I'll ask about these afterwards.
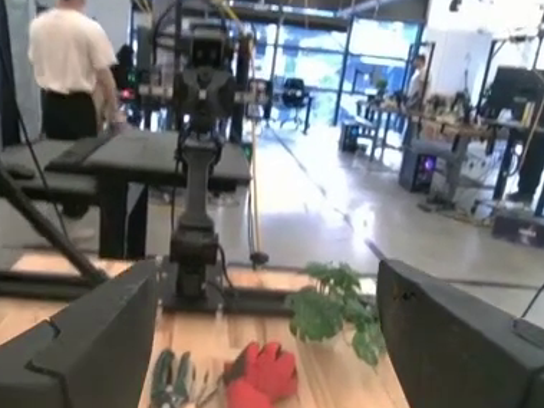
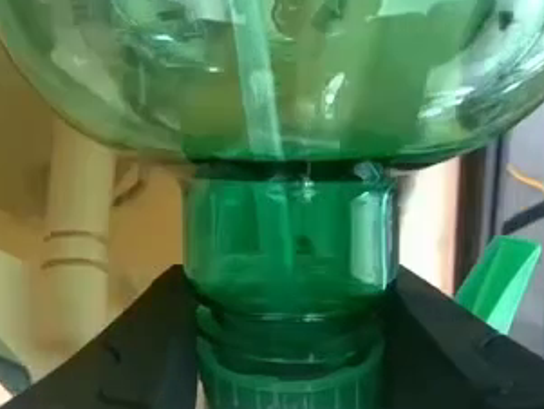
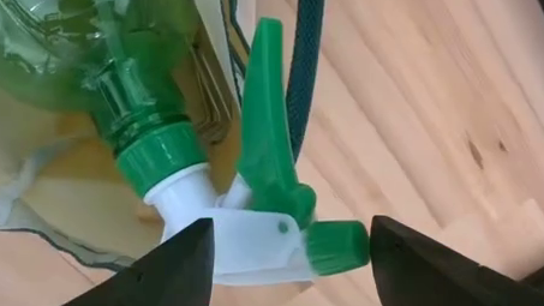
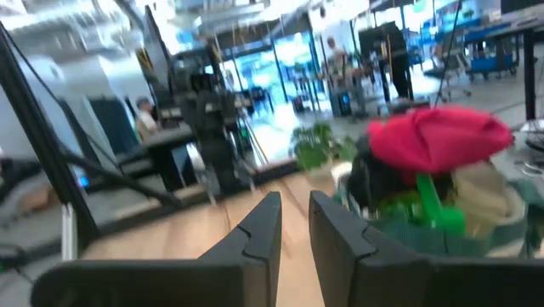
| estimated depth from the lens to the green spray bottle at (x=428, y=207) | 20 cm |
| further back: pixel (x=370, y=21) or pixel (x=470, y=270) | pixel (x=370, y=21) |
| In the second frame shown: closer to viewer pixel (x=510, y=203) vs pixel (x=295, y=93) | pixel (x=295, y=93) |
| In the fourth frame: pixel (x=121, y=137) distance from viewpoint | 510 cm |
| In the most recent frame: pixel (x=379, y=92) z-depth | 485 cm |
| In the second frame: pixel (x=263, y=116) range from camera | 7 cm |
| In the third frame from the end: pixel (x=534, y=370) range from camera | 7 cm |
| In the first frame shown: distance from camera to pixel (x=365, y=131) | 638 cm |
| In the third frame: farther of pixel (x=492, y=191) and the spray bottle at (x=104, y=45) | pixel (x=492, y=191) |
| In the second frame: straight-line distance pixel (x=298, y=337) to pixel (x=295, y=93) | 3 cm |
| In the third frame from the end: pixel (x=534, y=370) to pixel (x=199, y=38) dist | 5 cm |
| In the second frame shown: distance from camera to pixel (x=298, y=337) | 8 cm |
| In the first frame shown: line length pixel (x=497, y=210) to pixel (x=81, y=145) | 382 cm |
